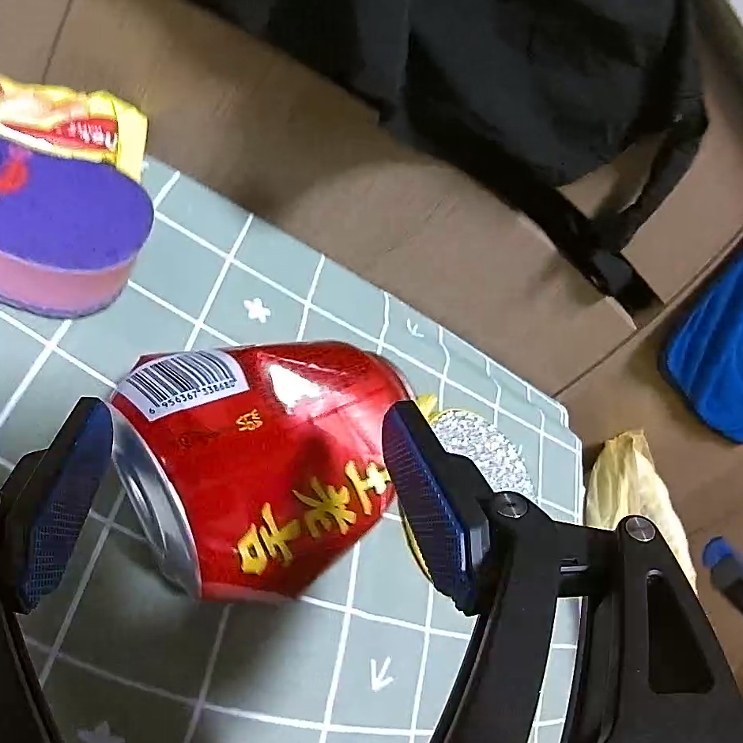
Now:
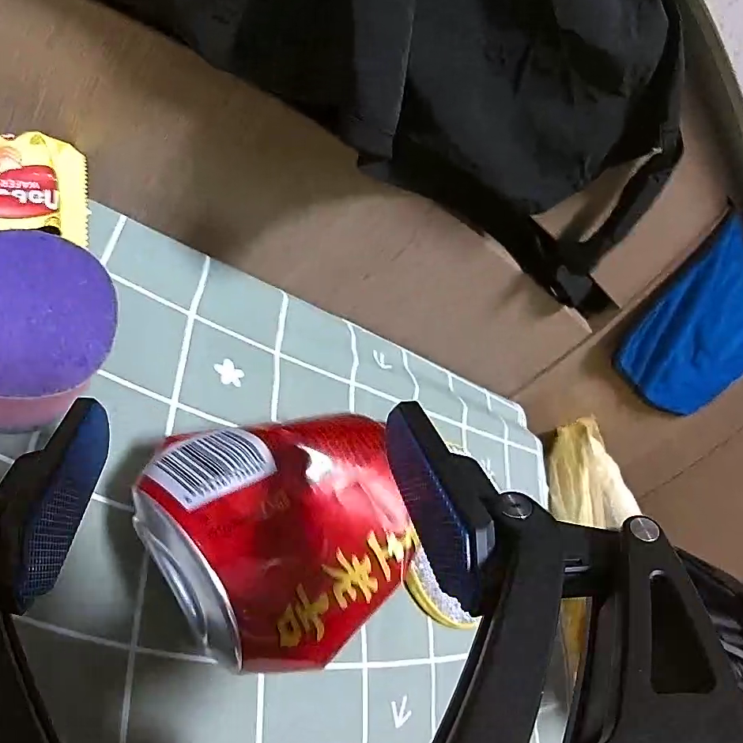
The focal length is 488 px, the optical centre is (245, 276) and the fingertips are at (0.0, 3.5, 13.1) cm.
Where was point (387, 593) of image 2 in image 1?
[366, 528]
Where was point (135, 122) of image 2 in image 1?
[191, 92]
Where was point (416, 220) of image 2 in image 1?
[448, 190]
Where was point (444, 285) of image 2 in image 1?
[479, 261]
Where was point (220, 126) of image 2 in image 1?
[262, 96]
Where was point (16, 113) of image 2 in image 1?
[92, 80]
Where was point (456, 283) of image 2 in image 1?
[491, 260]
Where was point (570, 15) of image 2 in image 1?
out of view
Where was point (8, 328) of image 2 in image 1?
[56, 220]
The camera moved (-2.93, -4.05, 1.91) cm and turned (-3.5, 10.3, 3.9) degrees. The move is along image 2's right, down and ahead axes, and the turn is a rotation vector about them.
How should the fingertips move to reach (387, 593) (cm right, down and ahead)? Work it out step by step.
In image 1: (366, 528)
Lens distortion: too large to triangulate
Depth by eye ≈ 12.9 cm
Right of the camera ≈ 4.6 cm
Down from the camera ≈ 10.3 cm
From the fingertips = (right, down, depth) - fingertips = (4.6, 10.3, 12.9) - (0.0, 3.5, 13.1) = (4.6, 6.8, -0.2) cm
Would the fingertips close on that exact spot? no
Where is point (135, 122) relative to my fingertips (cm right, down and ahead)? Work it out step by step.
In image 1: (191, 92)
Lens distortion: too large to triangulate
Depth by eye ≈ 21.5 cm
Right of the camera ≈ -5.1 cm
Down from the camera ≈ -7.1 cm
From the fingertips = (right, down, depth) - fingertips = (-5.1, -7.1, 21.5) - (0.0, 3.5, 13.1) = (-5.1, -10.6, 8.4) cm
Would the fingertips close on that exact spot? no
